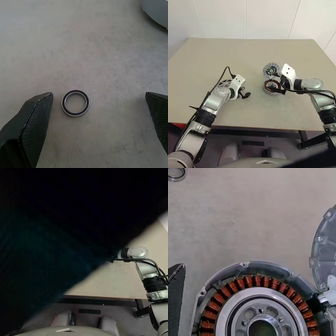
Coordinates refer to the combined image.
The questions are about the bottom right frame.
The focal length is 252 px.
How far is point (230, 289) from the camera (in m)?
0.150
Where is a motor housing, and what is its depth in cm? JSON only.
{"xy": [263, 330], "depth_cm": 14.2}
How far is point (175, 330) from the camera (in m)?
0.092
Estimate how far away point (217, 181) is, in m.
0.227
